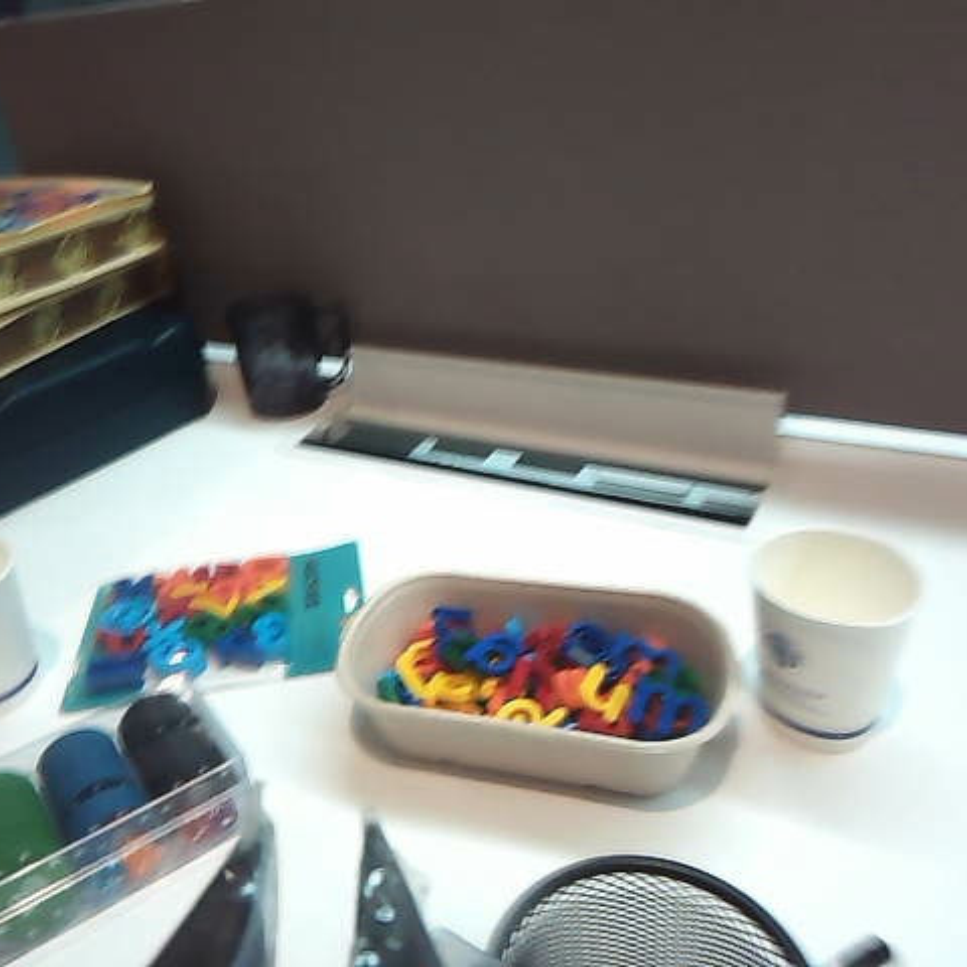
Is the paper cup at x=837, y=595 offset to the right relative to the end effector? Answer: Yes.
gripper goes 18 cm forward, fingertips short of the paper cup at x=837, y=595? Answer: Yes.
